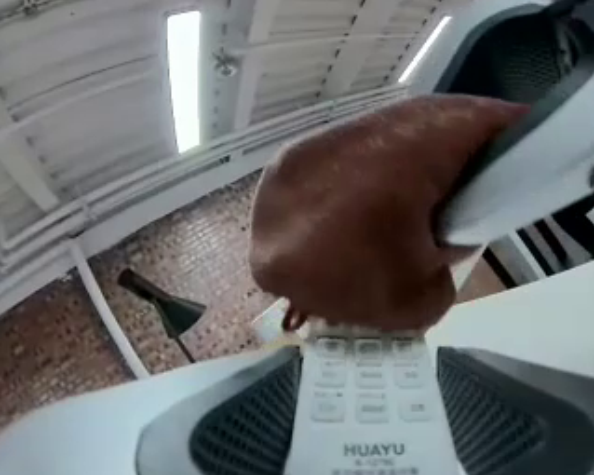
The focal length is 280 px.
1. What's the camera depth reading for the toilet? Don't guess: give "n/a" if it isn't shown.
n/a
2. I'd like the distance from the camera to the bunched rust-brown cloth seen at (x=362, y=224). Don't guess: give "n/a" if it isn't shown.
9.6cm
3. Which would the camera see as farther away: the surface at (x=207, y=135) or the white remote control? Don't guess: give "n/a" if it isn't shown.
The surface at (x=207, y=135)
